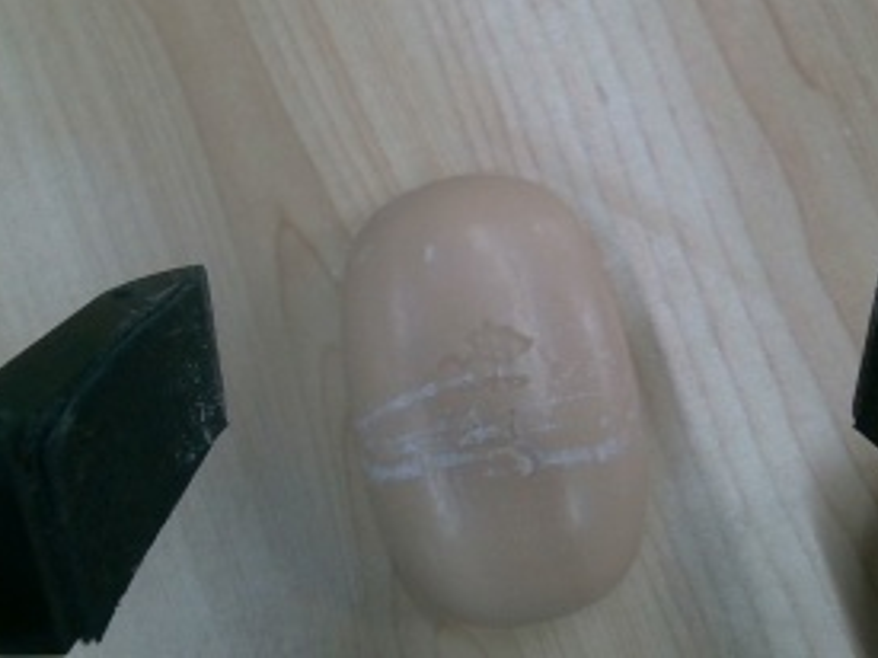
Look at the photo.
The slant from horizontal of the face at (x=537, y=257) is 18 deg.
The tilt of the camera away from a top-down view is 4 deg.
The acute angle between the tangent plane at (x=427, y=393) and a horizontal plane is 11 deg.
